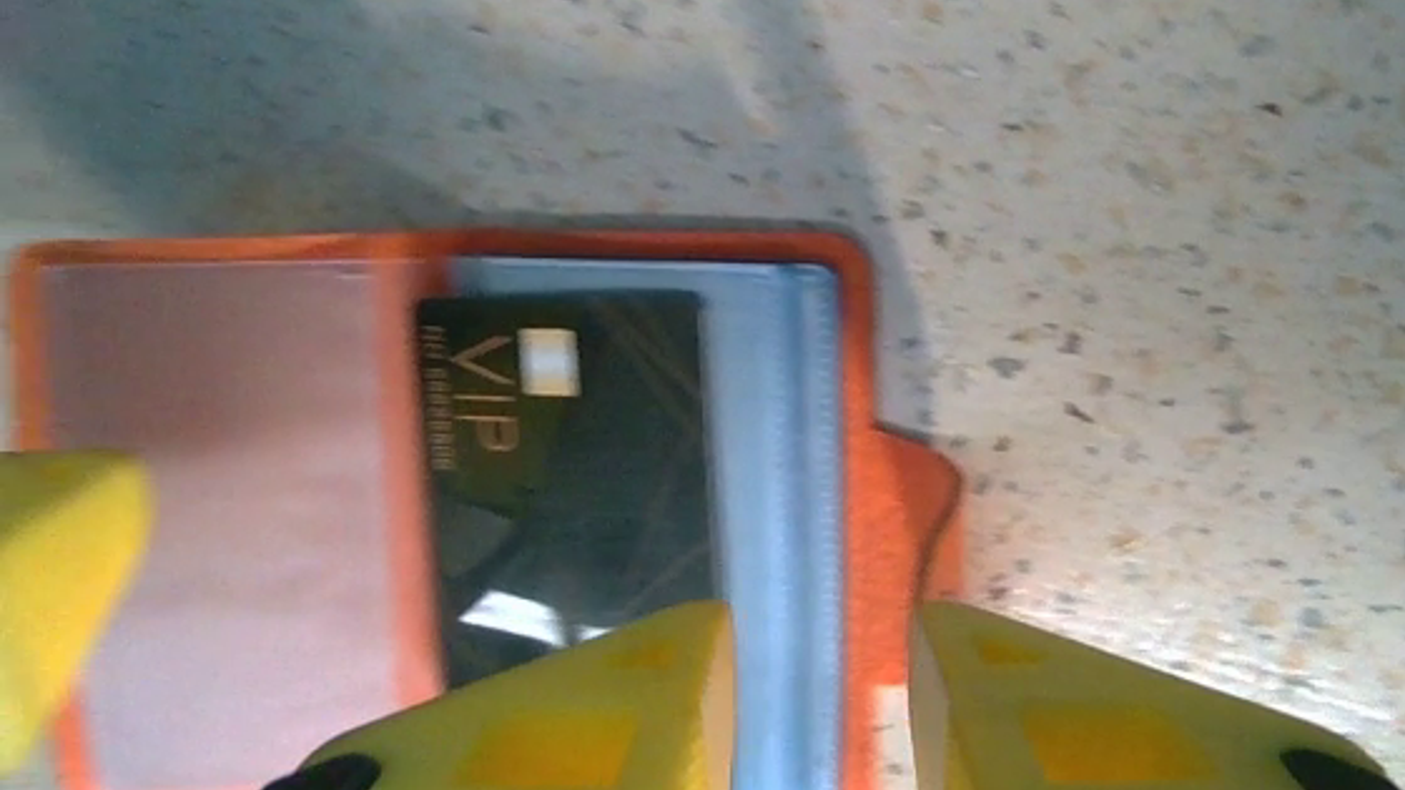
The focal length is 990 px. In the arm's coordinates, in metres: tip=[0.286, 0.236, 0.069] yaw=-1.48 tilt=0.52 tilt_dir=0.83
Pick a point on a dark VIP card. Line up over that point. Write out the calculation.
Dark VIP card: at (565, 467)
Spot straight below the gripper: (962, 486)
Gap right in the picture: about -0.064 m
Gap up in the picture: about 0.000 m
Picture right, in the arm's axes = (cos(yaw), sin(yaw)) = (cos(-1.48), sin(-1.48)) = (0.091, -0.996)
Picture up, in the arm's axes = (-sin(yaw), cos(yaw)) = (0.996, 0.091)
Move = gap right * picture right + gap up * picture up = -0.064 * (0.091, -0.996) + 0.000 * (0.996, 0.091) = (-0.006, 0.064) m
Goal = tip + move = (0.286, 0.236) + (-0.006, 0.064) = (0.280, 0.300) m
Distance to move = sqrt((-0.006)^2 + 0.064^2) = 0.064 m
Lined up to begin with (within 0.02 m)? 0.064 >= 0.02, so no
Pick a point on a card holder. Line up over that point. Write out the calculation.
Card holder: at (227, 505)
Spot straight below the gripper: (962, 486)
Gap right in the picture: about -0.128 m
Gap up in the picture: about -0.009 m
Picture right, in the arm's axes = (cos(yaw), sin(yaw)) = (cos(-1.48), sin(-1.48)) = (0.091, -0.996)
Picture up, in the arm's axes = (-sin(yaw), cos(yaw)) = (0.996, 0.091)
Move = gap right * picture right + gap up * picture up = -0.128 * (0.091, -0.996) + (-0.009) * (0.996, 0.091) = (-0.021, 0.127) m
Goal = tip + move = (0.286, 0.236) + (-0.021, 0.127) = (0.265, 0.363) m
Distance to move = sqrt((-0.021)^2 + 0.127^2) = 0.129 m
Lined up to begin with (within 0.02 m)? 0.129 >= 0.02, so no
